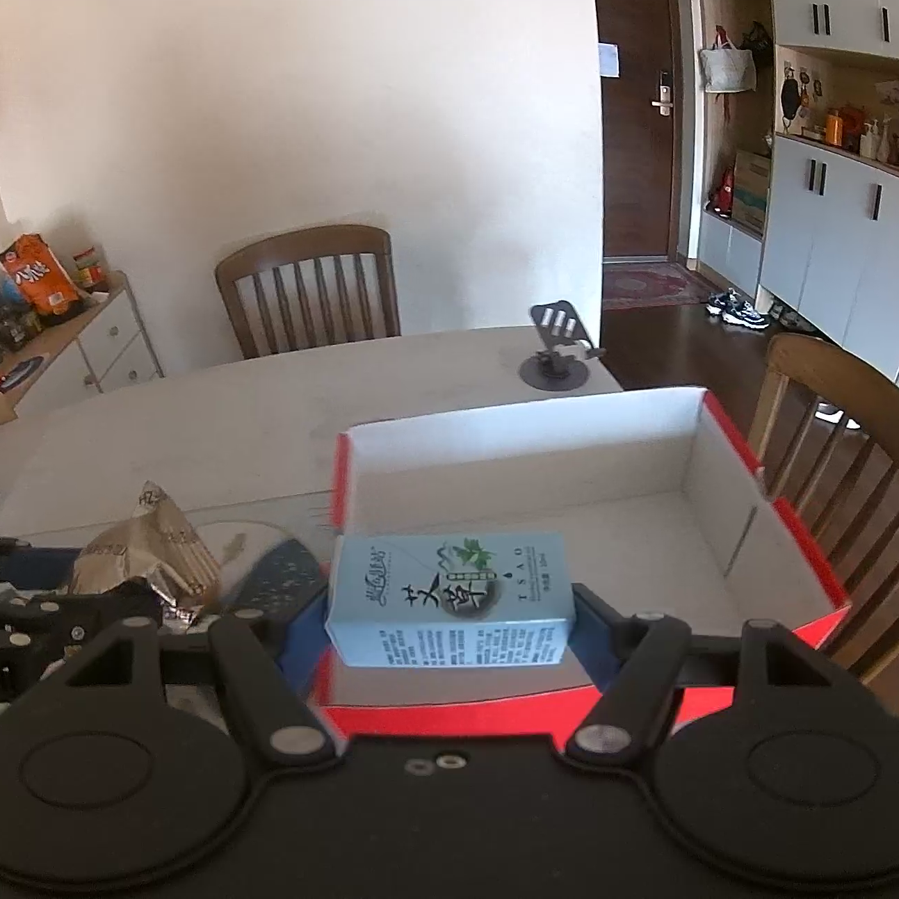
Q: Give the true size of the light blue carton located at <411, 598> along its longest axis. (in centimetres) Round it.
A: It comes to about 6cm.
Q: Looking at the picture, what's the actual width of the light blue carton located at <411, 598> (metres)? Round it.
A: Close to 0.04m.
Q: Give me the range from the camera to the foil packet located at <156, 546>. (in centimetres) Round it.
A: The foil packet located at <156, 546> sits about 17cm away.
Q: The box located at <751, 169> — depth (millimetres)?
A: The depth is 1909mm.
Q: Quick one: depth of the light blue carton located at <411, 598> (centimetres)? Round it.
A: The depth is 13cm.
